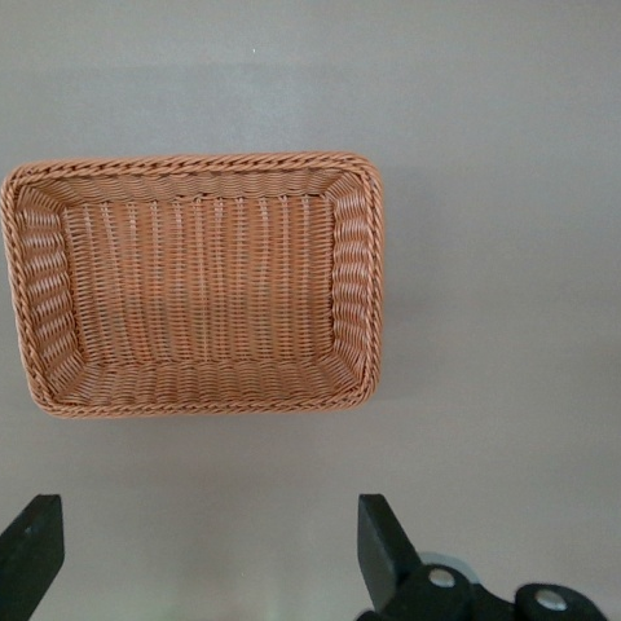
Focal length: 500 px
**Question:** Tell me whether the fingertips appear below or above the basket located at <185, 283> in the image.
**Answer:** below

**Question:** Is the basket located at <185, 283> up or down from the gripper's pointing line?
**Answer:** up

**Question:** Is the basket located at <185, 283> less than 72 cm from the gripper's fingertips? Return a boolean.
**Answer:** true

